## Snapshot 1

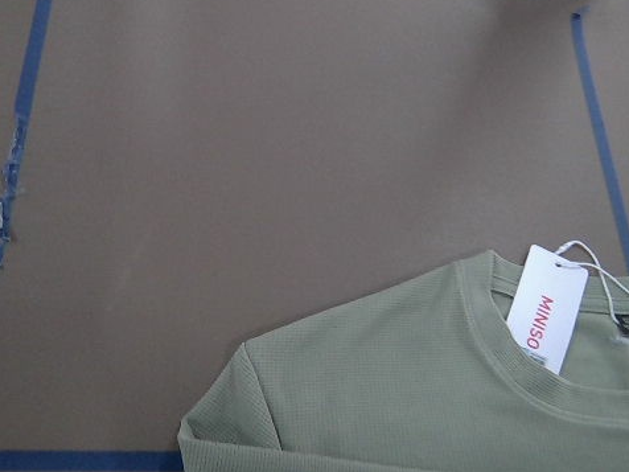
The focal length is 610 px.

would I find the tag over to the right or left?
Right
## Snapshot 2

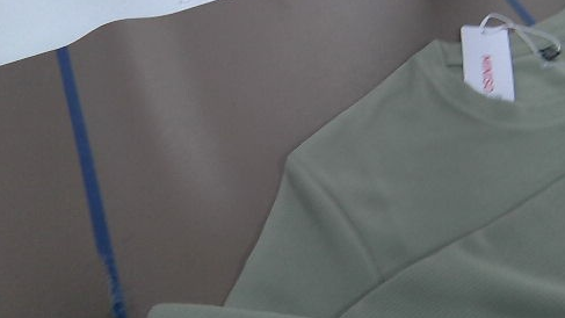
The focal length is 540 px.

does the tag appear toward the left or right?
Right
